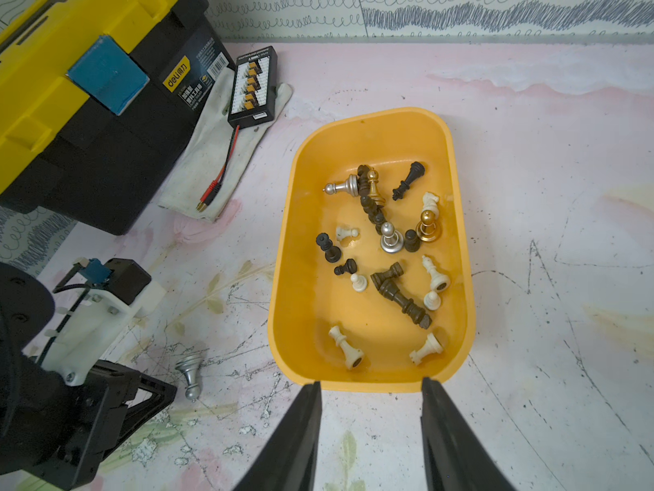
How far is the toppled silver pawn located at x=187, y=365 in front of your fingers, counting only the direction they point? Ignoring sideways offset, the toppled silver pawn located at x=187, y=365 is ahead of the fingertips along the tool axis by 149 millimeters.
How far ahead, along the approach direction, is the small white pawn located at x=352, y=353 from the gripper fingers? The forward offset of the small white pawn located at x=352, y=353 from the gripper's fingertips along the gripper's axis is 118 millimeters.
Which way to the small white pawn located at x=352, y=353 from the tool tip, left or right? Compared with the jaws, the small white pawn located at x=352, y=353 is off to the left.
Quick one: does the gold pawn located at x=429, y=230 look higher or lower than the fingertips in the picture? In the picture, the gold pawn located at x=429, y=230 appears higher than the fingertips.
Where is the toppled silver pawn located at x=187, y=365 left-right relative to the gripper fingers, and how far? The lateral move that lines the hand up with the toppled silver pawn located at x=187, y=365 is 200 millimeters left.
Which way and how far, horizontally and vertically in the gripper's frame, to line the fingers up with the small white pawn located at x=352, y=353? To line the gripper up with the small white pawn located at x=352, y=353 in its own frame, it should move 14 millimeters left and 110 millimeters down.
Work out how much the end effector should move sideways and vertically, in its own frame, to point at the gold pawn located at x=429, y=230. To line the gripper up with the gold pawn located at x=429, y=230 in its own frame, it should move 62 millimeters right and 29 millimeters down.
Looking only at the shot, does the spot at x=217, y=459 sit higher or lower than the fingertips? In the shot, the spot at x=217, y=459 appears lower than the fingertips.
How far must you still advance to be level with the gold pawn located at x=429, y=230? In the pointing direction, the distance still to close between the jaws and the gold pawn located at x=429, y=230 is 190 millimeters.
